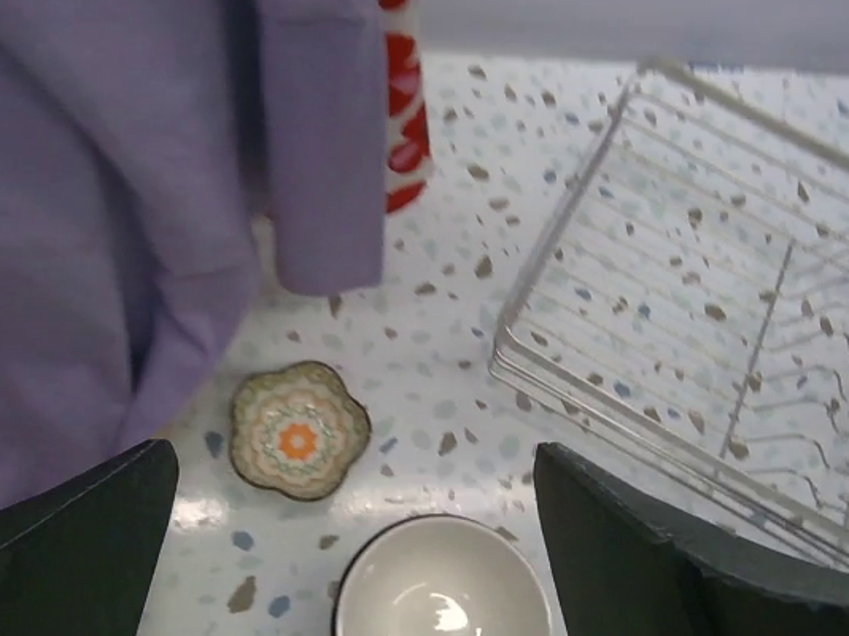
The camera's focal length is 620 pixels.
The approach depth from the fingertips to the white bowl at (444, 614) is about 5.4 centimetres.
The horizontal offset in the image from the tool tip to the white bowl is 4.3 centimetres right.
